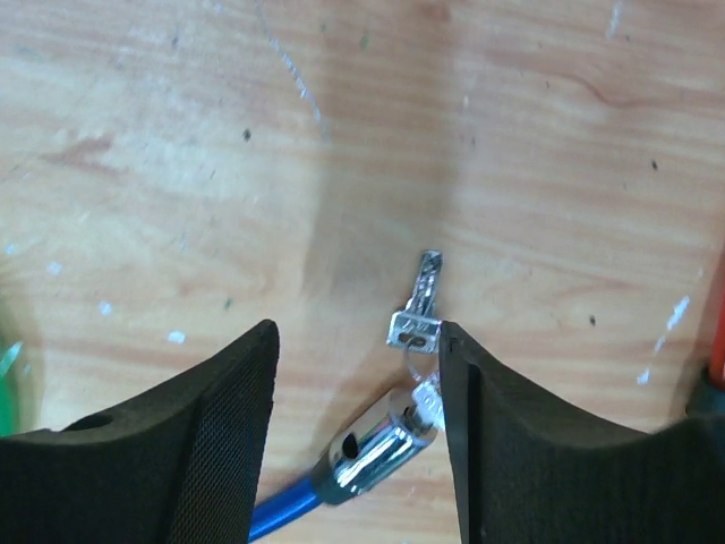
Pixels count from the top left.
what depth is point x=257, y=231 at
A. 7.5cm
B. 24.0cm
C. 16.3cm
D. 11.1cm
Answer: C. 16.3cm
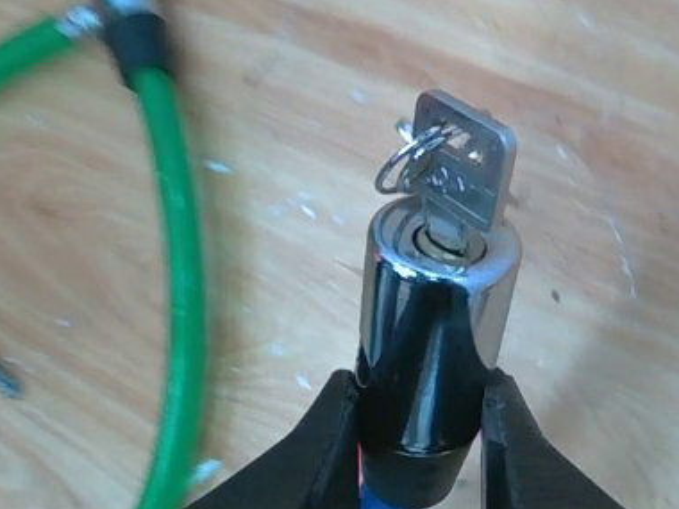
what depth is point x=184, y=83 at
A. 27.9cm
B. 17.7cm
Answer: A. 27.9cm
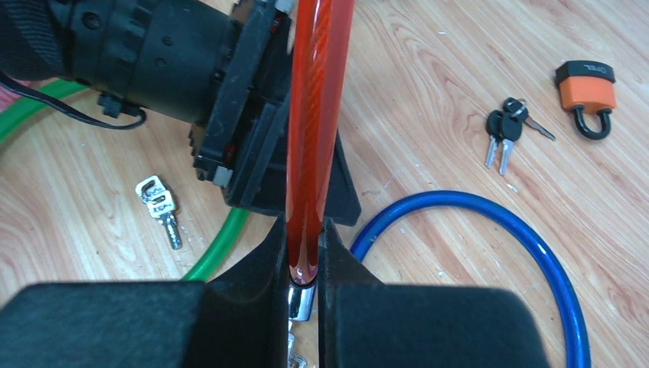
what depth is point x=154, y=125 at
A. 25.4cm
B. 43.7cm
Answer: A. 25.4cm
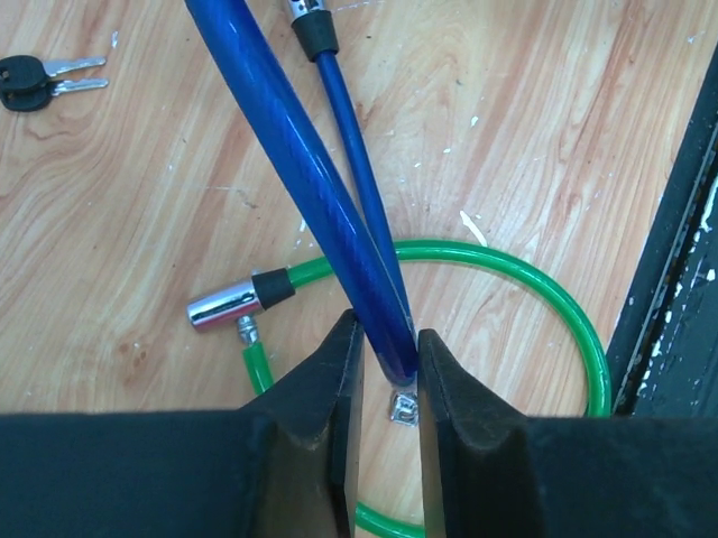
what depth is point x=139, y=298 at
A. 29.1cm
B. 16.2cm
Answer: A. 29.1cm
